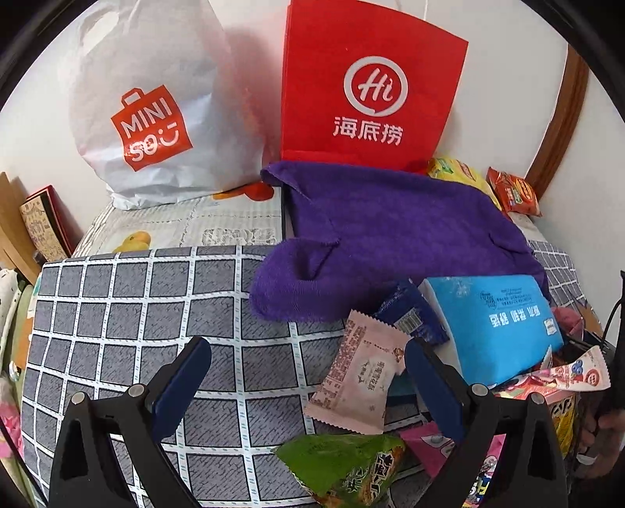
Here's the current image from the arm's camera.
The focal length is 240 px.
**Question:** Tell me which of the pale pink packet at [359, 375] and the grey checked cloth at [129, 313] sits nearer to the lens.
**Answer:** The pale pink packet.

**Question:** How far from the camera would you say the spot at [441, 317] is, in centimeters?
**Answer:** I'd estimate 13.3 cm.

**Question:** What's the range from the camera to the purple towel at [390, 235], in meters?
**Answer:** The purple towel at [390, 235] sits about 0.258 m away.

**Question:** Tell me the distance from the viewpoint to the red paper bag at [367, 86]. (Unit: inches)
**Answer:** It's roughly 8.7 in from the lens.

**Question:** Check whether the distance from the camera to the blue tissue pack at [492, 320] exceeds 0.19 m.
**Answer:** nope

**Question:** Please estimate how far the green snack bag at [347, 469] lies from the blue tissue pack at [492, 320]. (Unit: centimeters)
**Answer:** Approximately 13.1 cm.

